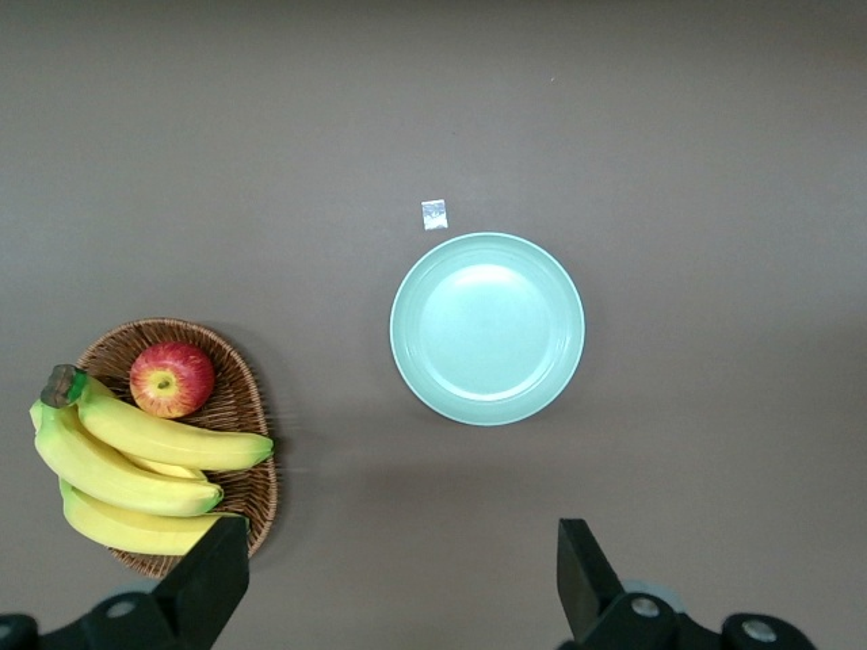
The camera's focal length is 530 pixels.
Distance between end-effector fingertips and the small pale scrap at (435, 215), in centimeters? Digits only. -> 42.8
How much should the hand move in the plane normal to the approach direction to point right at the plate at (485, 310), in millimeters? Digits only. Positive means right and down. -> 60, -49
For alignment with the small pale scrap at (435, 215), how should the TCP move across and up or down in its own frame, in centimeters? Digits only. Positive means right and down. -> 0.7, -14.8
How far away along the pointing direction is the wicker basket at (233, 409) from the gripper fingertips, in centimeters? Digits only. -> 38.5
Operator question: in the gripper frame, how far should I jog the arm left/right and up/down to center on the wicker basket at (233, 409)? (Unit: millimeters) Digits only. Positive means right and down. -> -206, 55
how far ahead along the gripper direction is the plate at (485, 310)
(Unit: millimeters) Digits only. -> 390
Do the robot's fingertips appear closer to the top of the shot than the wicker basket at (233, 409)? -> no
